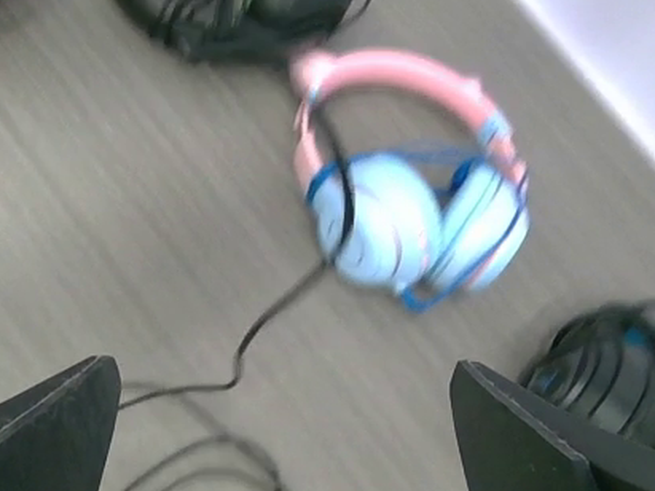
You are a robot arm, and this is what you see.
Printing this photo line by line beginning at the top, would the earcup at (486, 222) start printing later than the headband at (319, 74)? yes
Should a centred tool travel away from or towards the left side of the frame to grab the earcup? away from
If a person described the earcup as being to the left of the headband here, did they get it right? no
From the camera's view, which way would the headphones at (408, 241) have to be slid to move it toward the gripper, right or left? left
Suppose the gripper picks items starting from the bottom of the frame and working up. Which of the headband or the earcup does it pick second? the headband
